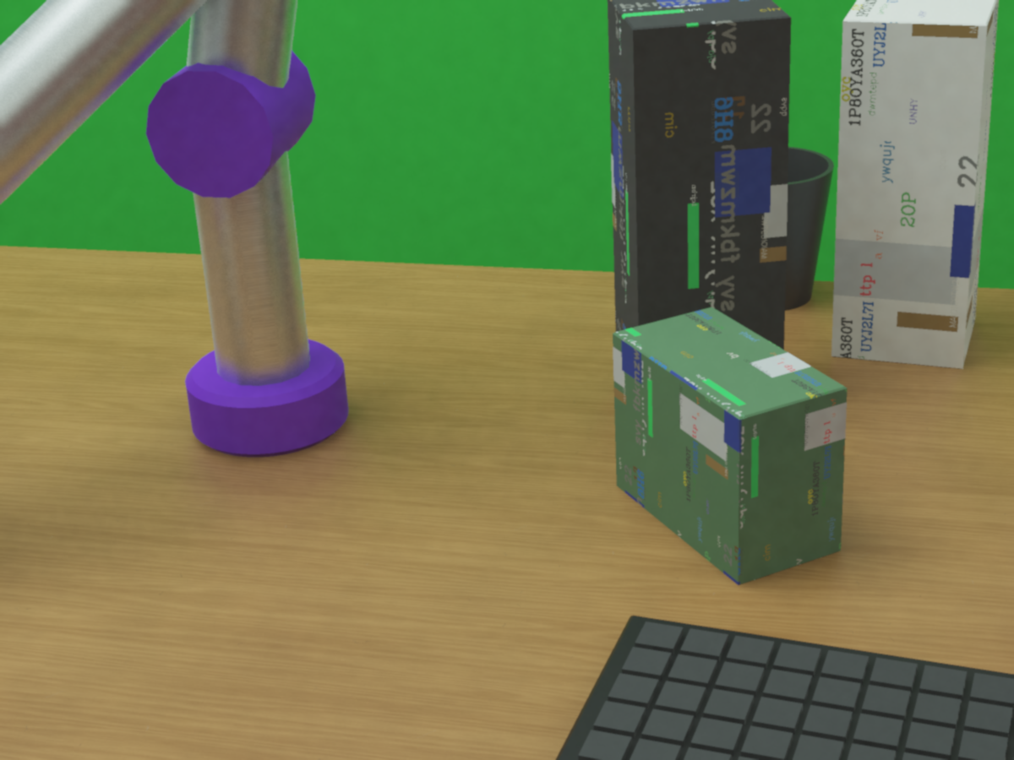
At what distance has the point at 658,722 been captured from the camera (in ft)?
2.136

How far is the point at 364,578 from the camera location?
787mm

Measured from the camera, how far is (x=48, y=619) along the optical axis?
0.769 metres

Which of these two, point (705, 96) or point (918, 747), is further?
point (705, 96)

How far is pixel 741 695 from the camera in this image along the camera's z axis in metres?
0.664

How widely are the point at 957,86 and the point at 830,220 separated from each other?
48.8cm

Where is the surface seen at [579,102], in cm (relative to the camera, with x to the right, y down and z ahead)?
(5.8, -22.3, 138.0)

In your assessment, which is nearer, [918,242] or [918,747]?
[918,747]

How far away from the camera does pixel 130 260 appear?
3.840ft

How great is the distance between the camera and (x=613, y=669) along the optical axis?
689 mm

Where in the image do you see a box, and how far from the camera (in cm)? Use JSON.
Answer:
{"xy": [700, 160], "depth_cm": 84.1}

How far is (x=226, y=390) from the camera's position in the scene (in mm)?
894

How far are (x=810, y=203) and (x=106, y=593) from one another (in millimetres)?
468

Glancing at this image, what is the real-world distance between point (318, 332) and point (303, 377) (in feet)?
0.468

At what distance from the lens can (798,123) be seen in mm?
1345

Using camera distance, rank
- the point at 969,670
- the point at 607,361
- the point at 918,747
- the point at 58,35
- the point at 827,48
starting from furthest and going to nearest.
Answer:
the point at 827,48 → the point at 607,361 → the point at 58,35 → the point at 969,670 → the point at 918,747

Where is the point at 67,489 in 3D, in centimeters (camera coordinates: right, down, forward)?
(-22.5, 5.6, 87.8)

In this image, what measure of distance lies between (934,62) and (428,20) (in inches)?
22.98
